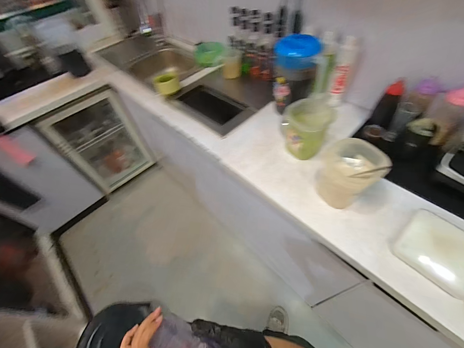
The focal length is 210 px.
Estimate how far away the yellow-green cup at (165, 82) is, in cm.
110.3
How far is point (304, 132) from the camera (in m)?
0.645
